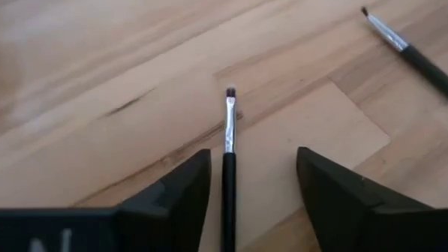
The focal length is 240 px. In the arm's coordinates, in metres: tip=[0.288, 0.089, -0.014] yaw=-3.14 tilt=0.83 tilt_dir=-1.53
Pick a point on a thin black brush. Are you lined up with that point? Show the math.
Thin black brush: at (229, 170)
Going straight down, the gripper lands at: (255, 161)
Error right in the image ≈ -0.012 m
Error up in the image ≈ -0.005 m
Image right, in the arm's axes = (cos(yaw), sin(yaw)) = (cos(-3.14), sin(-3.14)) = (-1.000, -0.002)
Image up, in the arm's axes = (-sin(yaw), cos(yaw)) = (0.002, -1.000)
Move = error right * image right + error up * image up = -0.012 * (-1.000, -0.002) + (-0.005) * (0.002, -1.000) = (0.012, 0.005) m
New position = tip + move = (0.288, 0.089) + (0.012, 0.005) = (0.300, 0.094) m
Length of the move = sqrt(0.012^2 + 0.005^2) = 0.013 m
Lined up (within 0.02 m)? 0.013 < 0.02, so yes
